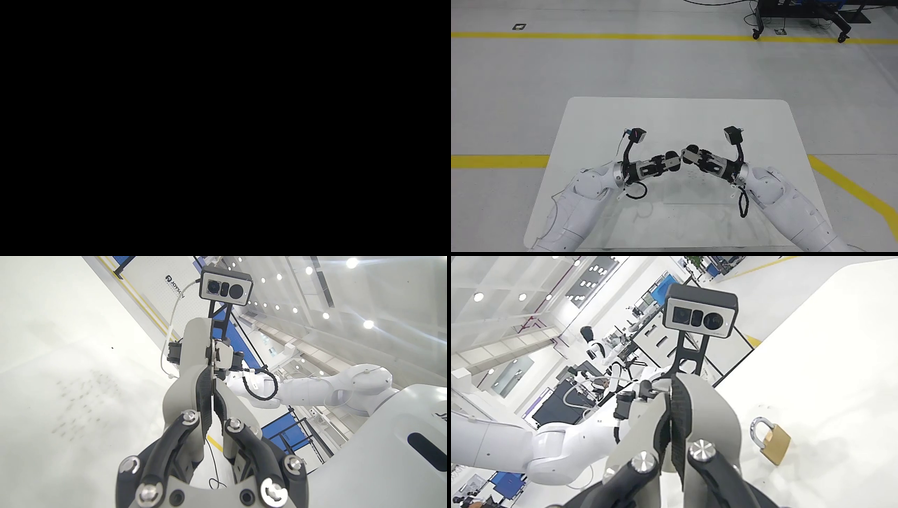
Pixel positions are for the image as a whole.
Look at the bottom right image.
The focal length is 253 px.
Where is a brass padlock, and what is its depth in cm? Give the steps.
Position in the image: (772, 441)
Opposite edges: (759, 449), (780, 426)
Apparent span = sqrt((780 - 759)^2 + (449 - 426)^2) = 31 px
Actual span ≈ 4.2 cm
Depth = focal length * actual span / apparent span = 253 * 4.2 / 31 = 34.3 cm
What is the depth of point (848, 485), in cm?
23.5
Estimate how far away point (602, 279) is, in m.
5.734
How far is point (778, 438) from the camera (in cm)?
32.7
